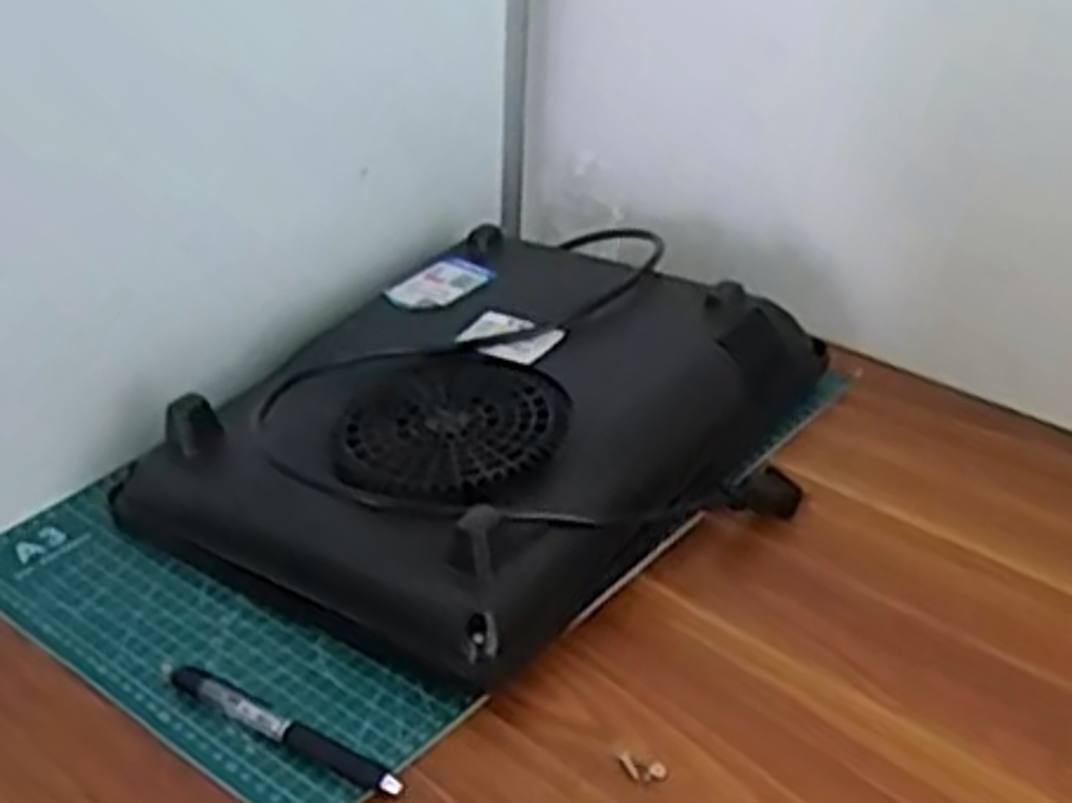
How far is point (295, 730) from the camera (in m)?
0.615
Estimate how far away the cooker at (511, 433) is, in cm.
77.2
